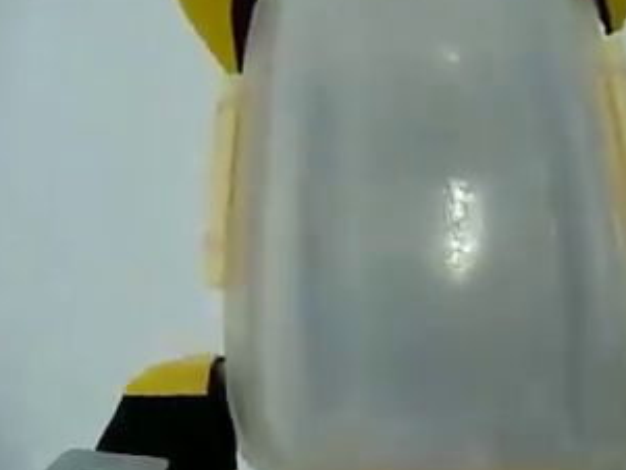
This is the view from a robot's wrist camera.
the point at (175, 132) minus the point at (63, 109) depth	-4.1 centimetres.
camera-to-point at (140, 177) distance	22.5 centimetres.
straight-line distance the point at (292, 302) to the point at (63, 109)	21.7 centimetres.
